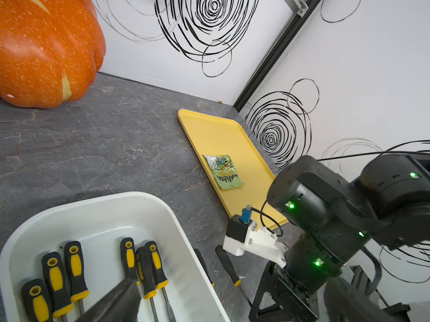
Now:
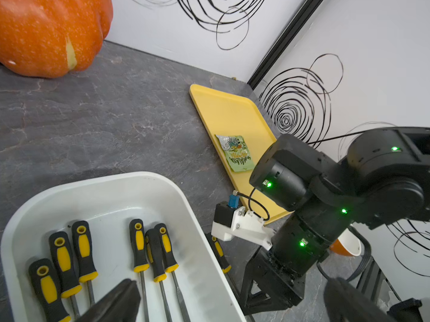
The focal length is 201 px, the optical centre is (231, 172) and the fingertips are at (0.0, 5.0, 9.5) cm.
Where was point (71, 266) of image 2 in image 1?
[63, 285]
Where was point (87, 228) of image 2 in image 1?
[79, 247]
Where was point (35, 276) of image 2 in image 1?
[27, 297]
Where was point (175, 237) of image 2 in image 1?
[165, 254]
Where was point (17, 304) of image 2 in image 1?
[13, 321]
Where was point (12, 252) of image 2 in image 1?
[9, 271]
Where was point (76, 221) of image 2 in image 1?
[69, 242]
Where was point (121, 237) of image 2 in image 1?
[111, 256]
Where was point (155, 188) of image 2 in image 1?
[146, 207]
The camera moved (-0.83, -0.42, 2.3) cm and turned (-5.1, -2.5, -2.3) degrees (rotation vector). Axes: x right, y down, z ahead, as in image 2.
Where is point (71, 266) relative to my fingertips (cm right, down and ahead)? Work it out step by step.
Same point in image 1: (63, 285)
Lens distortion: small
With the camera's turn undone = (63, 285) rotated by (5.1, 2.5, 2.3) degrees = (80, 253)
Parallax in y = 253 - 266 = -13 px
Pixels from centre = 253 - 172 = 81 px
Depth = (focal length * move down - pixels from centre * move ahead) / parallax = (201 * (-0.42) - 81 * 2.3) / (-13) = (-84.42 - 186.3) / (-13) = -270.72 / (-13) = 20.8 cm
Right of the camera ~ -16.6 cm
Down from the camera ~ 9.0 cm
Offset = (right, down, depth) - fingertips = (-16.6, 9.0, 20.8) - (0.0, 5.0, 9.5) = (-16.6, 4.0, 11.3) cm
Between the fingers? no
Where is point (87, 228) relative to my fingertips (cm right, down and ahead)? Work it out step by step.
Same point in image 1: (79, 247)
Lens distortion: small
With the camera's turn undone = (79, 247) rotated by (5.1, 2.5, 2.3) degrees = (94, 220)
Parallax in y = 220 - 228 = -8 px, too small to triangulate
Estimated depth ~ 22.7 cm
Right of the camera ~ -16.2 cm
Down from the camera ~ 5.8 cm
Offset = (right, down, depth) - fingertips = (-16.2, 5.8, 22.7) - (0.0, 5.0, 9.5) = (-16.2, 0.8, 13.2) cm
Between the fingers? no
